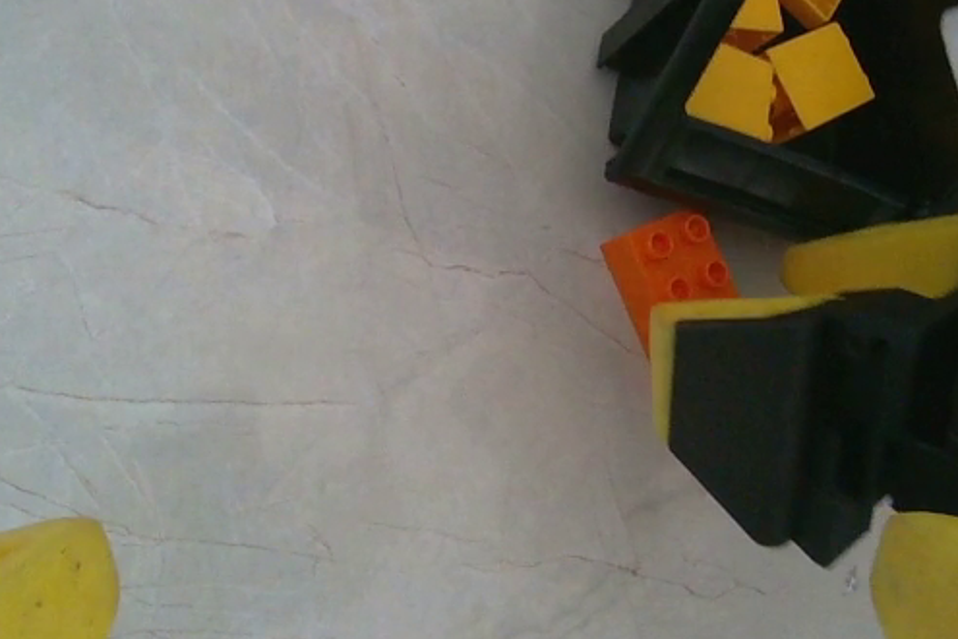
Which direction should a lid resting on the yellow brick @ [817, 72] be shifted in the image to cover the orange oblong brick @ [662, 262] instead, right or left?

left

Cutting the print down the middle and keeping only the right piece, would you still have most of the yellow brick @ [817, 72]?

yes

